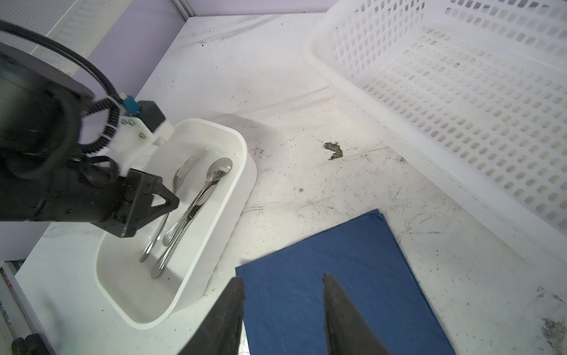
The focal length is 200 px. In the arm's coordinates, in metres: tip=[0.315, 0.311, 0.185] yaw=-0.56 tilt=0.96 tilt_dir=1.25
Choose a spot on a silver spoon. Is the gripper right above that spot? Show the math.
Silver spoon: at (219, 169)
Going straight down, the gripper lands at: (322, 278)
Offset right in the picture: about -0.158 m
Offset up in the picture: about 0.158 m
Picture right, in the arm's axes = (cos(yaw), sin(yaw)) = (cos(-0.56), sin(-0.56)) = (0.847, -0.531)
Picture up, in the arm's axes = (-sin(yaw), cos(yaw)) = (0.531, 0.847)
Move = offset right * picture right + offset up * picture up = -0.158 * (0.847, -0.531) + 0.158 * (0.531, 0.847) = (-0.050, 0.218) m
New position = tip + move = (0.315, 0.311) + (-0.050, 0.218) = (0.265, 0.529) m
Length of the move = sqrt((-0.050)^2 + 0.218^2) = 0.224 m
Lined up (within 0.02 m)? 0.224 >= 0.02, so no
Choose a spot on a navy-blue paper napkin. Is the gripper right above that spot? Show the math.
Navy-blue paper napkin: at (355, 252)
Going straight down, the gripper lands at: (322, 278)
Offset right in the picture: about 0.042 m
Offset up in the picture: about 0.026 m
Picture right, in the arm's axes = (cos(yaw), sin(yaw)) = (cos(-0.56), sin(-0.56)) = (0.847, -0.531)
Picture up, in the arm's axes = (-sin(yaw), cos(yaw)) = (0.531, 0.847)
Move = offset right * picture right + offset up * picture up = 0.042 * (0.847, -0.531) + 0.026 * (0.531, 0.847) = (0.049, 0.000) m
New position = tip + move = (0.315, 0.311) + (0.049, 0.000) = (0.364, 0.311) m
Length of the move = sqrt(0.049^2 + 0.000^2) = 0.049 m
Lined up (within 0.02 m)? 0.049 >= 0.02, so no
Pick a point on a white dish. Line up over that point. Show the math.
White dish: at (144, 298)
Going straight down, the gripper lands at: (322, 278)
Offset right in the picture: about -0.229 m
Offset up in the picture: about -0.021 m
Picture right, in the arm's axes = (cos(yaw), sin(yaw)) = (cos(-0.56), sin(-0.56)) = (0.847, -0.531)
Picture up, in the arm's axes = (-sin(yaw), cos(yaw)) = (0.531, 0.847)
Move = offset right * picture right + offset up * picture up = -0.229 * (0.847, -0.531) + (-0.021) * (0.531, 0.847) = (-0.205, 0.104) m
New position = tip + move = (0.315, 0.311) + (-0.205, 0.104) = (0.110, 0.415) m
Length of the move = sqrt((-0.205)^2 + 0.104^2) = 0.230 m
Lined up already (within 0.02 m)? 0.230 >= 0.02, so no
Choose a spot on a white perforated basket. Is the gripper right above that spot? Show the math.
White perforated basket: at (449, 72)
Going straight down, the gripper lands at: (322, 278)
Offset right in the picture: about 0.201 m
Offset up in the picture: about 0.240 m
Picture right, in the arm's axes = (cos(yaw), sin(yaw)) = (cos(-0.56), sin(-0.56)) = (0.847, -0.531)
Picture up, in the arm's axes = (-sin(yaw), cos(yaw)) = (0.531, 0.847)
Move = offset right * picture right + offset up * picture up = 0.201 * (0.847, -0.531) + 0.240 * (0.531, 0.847) = (0.298, 0.097) m
New position = tip + move = (0.315, 0.311) + (0.298, 0.097) = (0.613, 0.408) m
Length of the move = sqrt(0.298^2 + 0.097^2) = 0.313 m
Lined up (within 0.02 m)? 0.313 >= 0.02, so no
